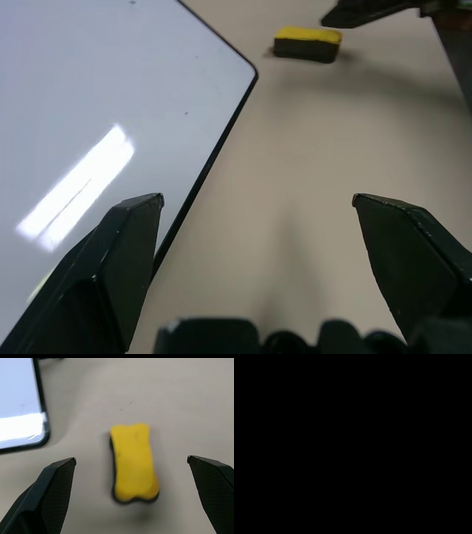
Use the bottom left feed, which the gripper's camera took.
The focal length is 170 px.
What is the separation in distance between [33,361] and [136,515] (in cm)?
16.9

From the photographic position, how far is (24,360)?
0.162 meters

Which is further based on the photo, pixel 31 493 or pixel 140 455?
pixel 140 455

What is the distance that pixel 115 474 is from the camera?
0.508 ft

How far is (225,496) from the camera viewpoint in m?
0.070

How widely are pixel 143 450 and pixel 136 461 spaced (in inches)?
0.46

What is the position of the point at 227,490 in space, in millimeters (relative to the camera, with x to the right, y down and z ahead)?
(44, 17, 68)

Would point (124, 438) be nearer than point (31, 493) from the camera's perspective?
No

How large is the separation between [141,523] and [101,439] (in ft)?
0.271

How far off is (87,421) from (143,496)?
0.091m

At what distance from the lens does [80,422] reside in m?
0.175

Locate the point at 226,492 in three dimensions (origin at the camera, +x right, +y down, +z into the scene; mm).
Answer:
(44, 19, 69)

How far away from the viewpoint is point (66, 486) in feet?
0.280

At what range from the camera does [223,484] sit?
71 millimetres

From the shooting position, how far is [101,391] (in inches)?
7.64

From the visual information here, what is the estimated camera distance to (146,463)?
0.147 metres

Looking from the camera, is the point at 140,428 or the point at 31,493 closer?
the point at 31,493

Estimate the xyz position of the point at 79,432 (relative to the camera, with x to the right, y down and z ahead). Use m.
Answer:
(-0.036, -0.013, 0.169)

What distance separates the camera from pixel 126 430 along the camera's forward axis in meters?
0.161

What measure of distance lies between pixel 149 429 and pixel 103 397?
0.204 ft
